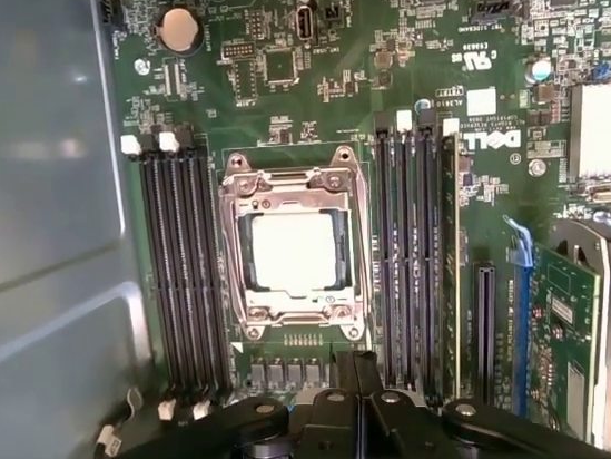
Find the depth of the cpu cover at pixel (x=297, y=193).
[A] 5.0 inches
[B] 8.7 inches
[B]
Assess if point (x=6, y=431) is at a larger distance from the camera than point (x=230, y=3).
[A] Yes
[B] No
[B]
Next: point (x=302, y=386) or point (x=459, y=429), which is closer to the camera?
[A] point (x=302, y=386)
[B] point (x=459, y=429)
[B]
